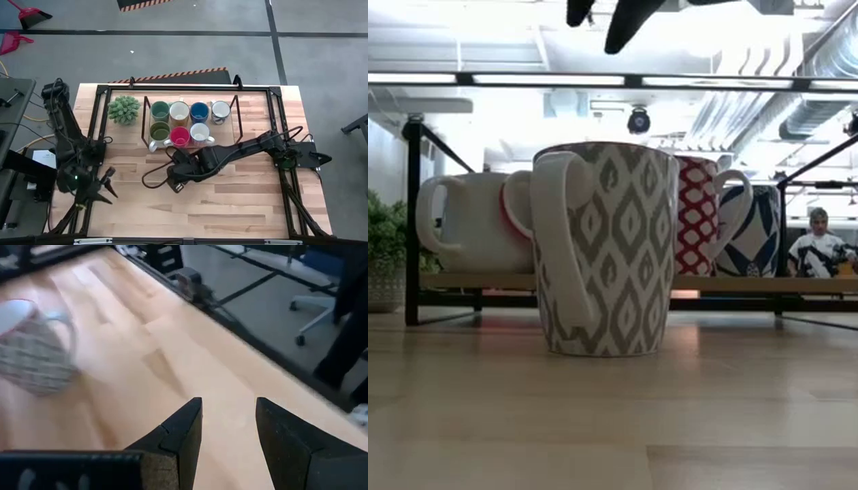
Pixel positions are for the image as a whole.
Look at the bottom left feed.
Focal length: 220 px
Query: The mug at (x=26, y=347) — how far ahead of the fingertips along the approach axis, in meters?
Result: 0.138 meters
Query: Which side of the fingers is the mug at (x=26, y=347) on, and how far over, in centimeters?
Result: Left: 21.5 centimeters
